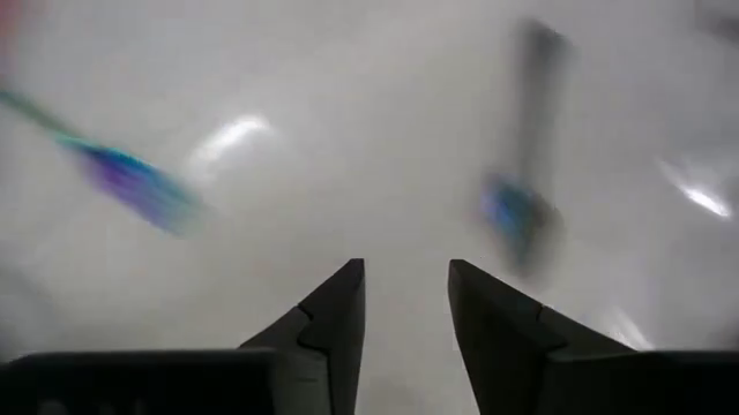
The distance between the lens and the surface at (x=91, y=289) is twenty-three centimetres.
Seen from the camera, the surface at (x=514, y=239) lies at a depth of thirty-four centimetres.
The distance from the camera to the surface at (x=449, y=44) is thirty-two centimetres.
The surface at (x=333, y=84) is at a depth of twenty-nine centimetres.
